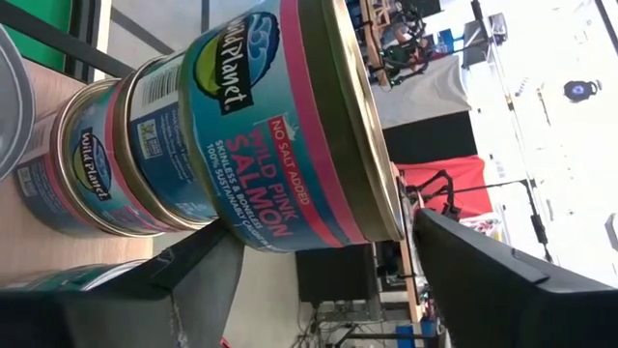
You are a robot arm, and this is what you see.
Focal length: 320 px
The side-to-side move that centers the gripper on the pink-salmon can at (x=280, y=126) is 1.7 cm to the left.
